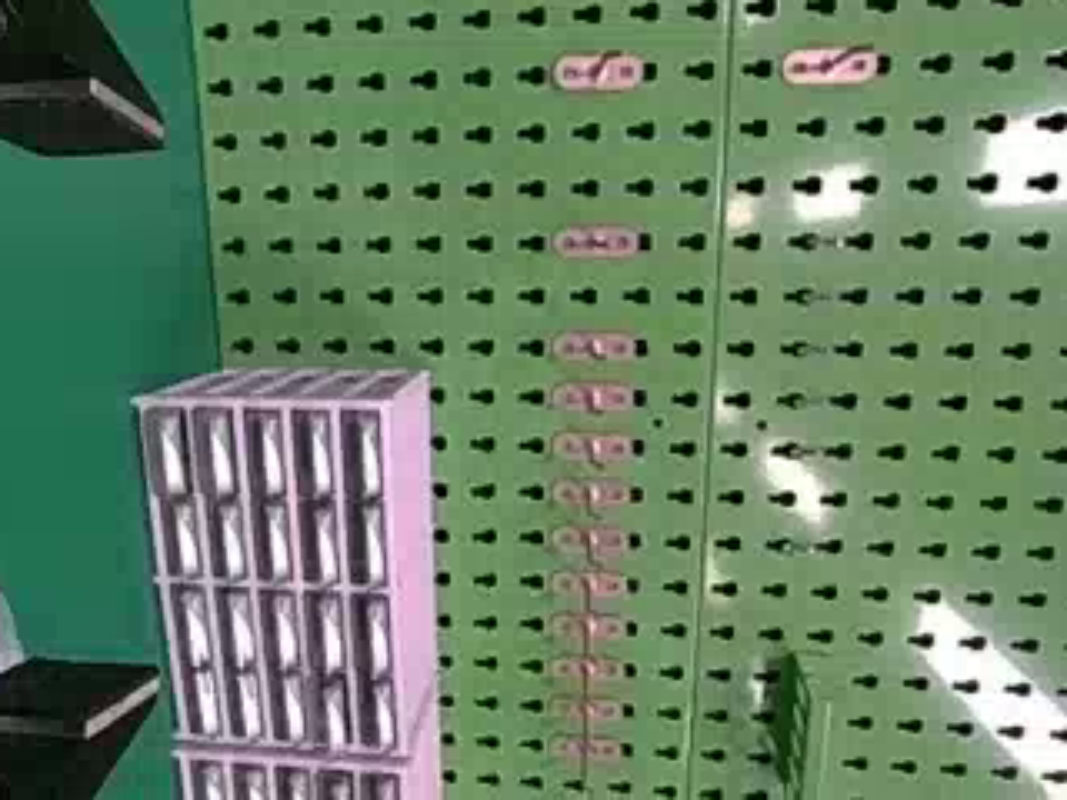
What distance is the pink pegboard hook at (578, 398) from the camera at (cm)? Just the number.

71.3

